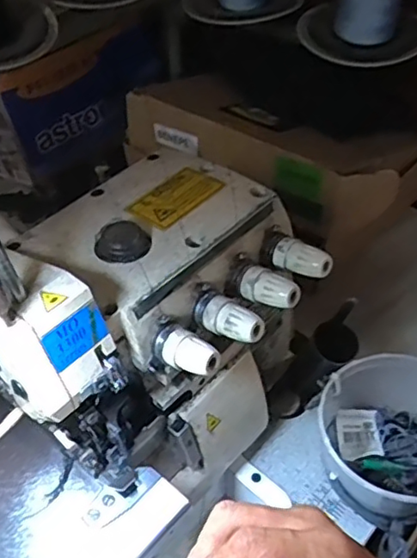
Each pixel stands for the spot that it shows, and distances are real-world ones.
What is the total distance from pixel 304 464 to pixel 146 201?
0.243 meters

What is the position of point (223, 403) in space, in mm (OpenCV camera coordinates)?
(11, 88, 418)

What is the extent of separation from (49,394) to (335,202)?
31.3 cm

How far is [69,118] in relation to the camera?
0.690 m

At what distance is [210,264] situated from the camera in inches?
14.69

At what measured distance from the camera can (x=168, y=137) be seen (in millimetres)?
614

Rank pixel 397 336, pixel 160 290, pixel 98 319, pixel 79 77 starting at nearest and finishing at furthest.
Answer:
pixel 98 319
pixel 160 290
pixel 397 336
pixel 79 77

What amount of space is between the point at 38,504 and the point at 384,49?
461 mm

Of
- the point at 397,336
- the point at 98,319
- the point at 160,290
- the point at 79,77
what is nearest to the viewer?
the point at 98,319

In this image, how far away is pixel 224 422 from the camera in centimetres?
42.1

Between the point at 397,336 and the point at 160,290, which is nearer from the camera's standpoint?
the point at 160,290

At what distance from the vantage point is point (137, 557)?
33.8 centimetres

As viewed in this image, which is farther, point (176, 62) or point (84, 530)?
point (176, 62)

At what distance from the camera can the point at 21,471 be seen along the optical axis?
361 millimetres

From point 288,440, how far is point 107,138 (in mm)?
414

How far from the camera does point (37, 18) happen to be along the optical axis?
54.2 cm

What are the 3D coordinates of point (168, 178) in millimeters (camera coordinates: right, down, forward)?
(-28, -70, 418)

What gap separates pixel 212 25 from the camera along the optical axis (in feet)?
1.904

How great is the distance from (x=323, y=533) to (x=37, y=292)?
182mm

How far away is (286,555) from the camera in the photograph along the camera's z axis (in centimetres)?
26.2

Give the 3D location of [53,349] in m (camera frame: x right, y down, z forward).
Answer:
(-0.079, 0.036, 0.301)

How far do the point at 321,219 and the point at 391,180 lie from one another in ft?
0.219
